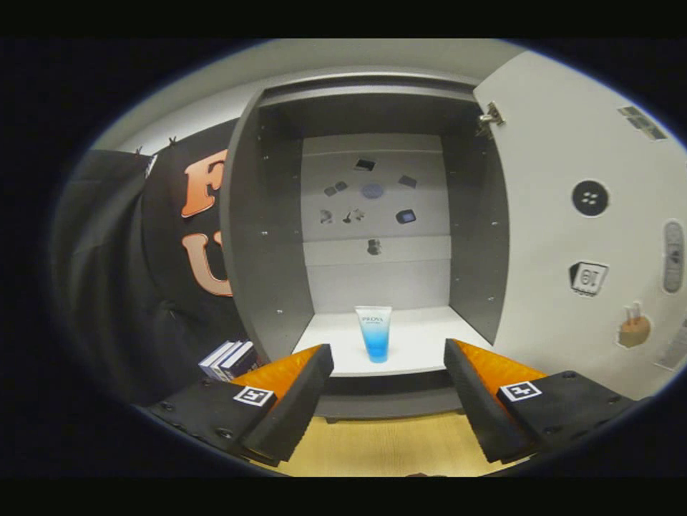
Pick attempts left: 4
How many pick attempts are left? 4 attempts
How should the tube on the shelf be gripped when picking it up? Grip it gently around the middle so its contents aren't squeezed out.
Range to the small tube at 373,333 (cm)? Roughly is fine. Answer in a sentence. The small tube at 373,333 is at a depth of 35 cm.
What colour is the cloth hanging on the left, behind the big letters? Black
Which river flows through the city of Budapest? The Danube flows through Budapest.
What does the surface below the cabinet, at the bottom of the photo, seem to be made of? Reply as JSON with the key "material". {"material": "wood"}
